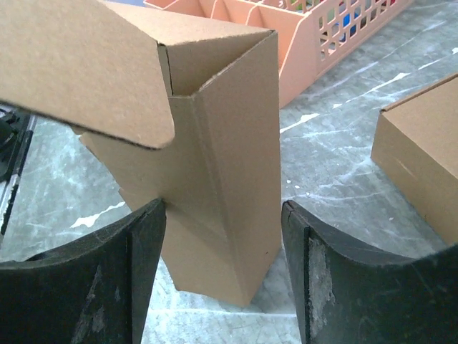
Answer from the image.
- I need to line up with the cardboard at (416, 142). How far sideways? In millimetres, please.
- 136 millimetres to the right, roughly.
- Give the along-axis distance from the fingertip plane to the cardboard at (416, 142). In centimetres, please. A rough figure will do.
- About 6 centimetres along the axis.
